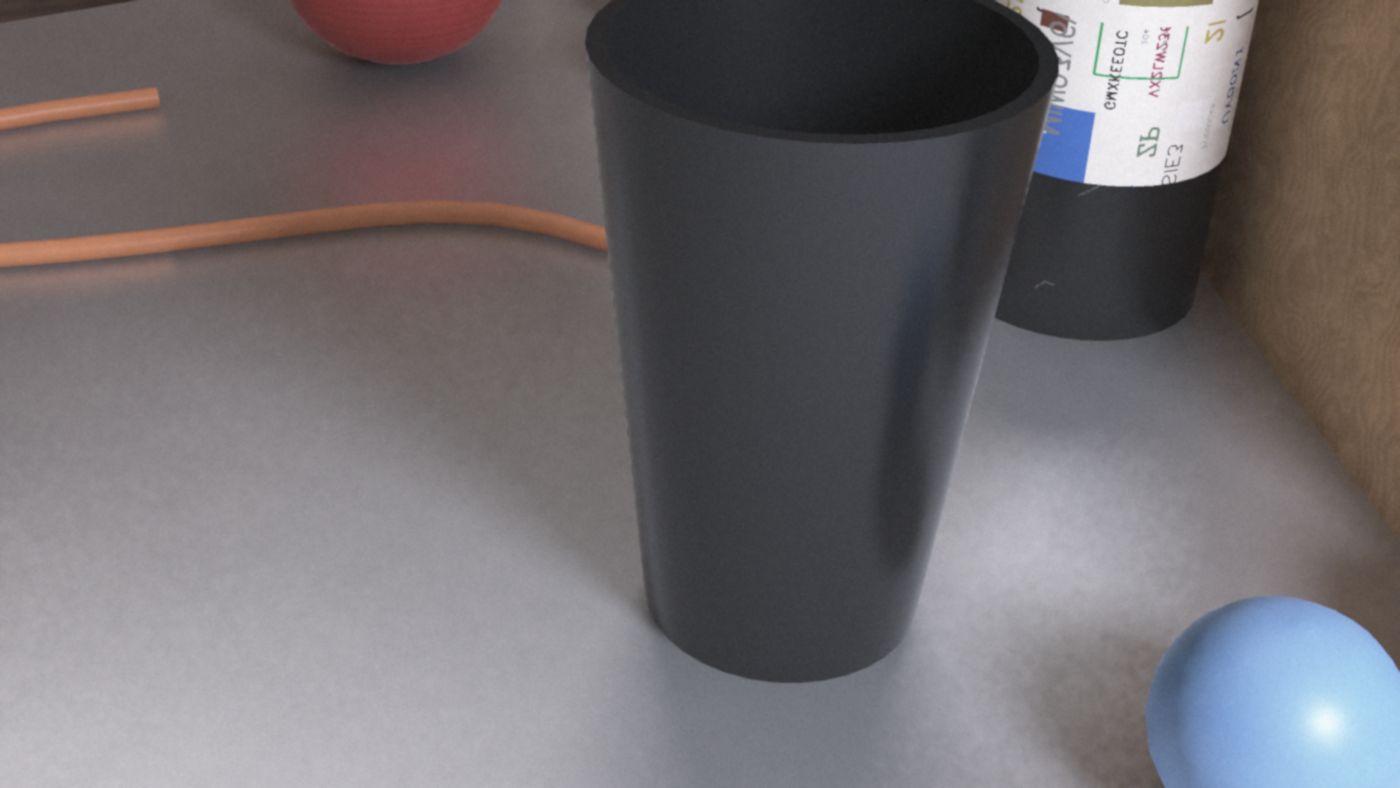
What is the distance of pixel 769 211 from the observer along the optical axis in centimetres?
24.9

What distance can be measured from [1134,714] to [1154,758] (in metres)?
0.030

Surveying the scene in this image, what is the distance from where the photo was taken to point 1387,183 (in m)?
0.349

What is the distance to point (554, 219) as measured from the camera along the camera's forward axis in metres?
0.441

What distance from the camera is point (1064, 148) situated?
0.387m

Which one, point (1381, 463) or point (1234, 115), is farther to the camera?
point (1234, 115)

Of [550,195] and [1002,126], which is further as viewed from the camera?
[550,195]

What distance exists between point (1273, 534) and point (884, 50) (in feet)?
0.422

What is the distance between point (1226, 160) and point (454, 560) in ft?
0.699

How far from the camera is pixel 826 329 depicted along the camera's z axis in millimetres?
261

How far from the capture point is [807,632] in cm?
30.1

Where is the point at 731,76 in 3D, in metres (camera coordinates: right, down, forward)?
(0.005, -0.055, 0.305)

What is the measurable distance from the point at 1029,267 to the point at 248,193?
20.2 centimetres

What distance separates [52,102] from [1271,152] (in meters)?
0.323

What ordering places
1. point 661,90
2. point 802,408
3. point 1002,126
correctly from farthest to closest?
1. point 661,90
2. point 802,408
3. point 1002,126

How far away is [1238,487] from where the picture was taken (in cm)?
36.3

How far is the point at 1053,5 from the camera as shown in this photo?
0.373 metres

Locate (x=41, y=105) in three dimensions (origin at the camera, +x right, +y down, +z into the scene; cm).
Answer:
(-18.2, -8.0, 48.7)

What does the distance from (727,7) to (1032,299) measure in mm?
139

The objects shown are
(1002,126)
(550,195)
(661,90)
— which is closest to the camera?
(1002,126)

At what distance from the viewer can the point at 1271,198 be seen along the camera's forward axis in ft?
1.312

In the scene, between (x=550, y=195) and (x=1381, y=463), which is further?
(x=550, y=195)

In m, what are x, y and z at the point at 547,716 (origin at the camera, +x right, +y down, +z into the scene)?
(-0.026, 0.055, 0.300)
